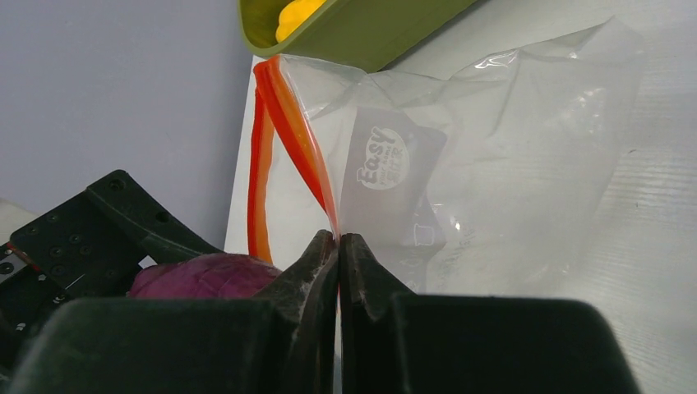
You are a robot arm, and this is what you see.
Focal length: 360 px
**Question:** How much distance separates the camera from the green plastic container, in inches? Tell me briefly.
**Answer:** 15.1 inches, roughly.

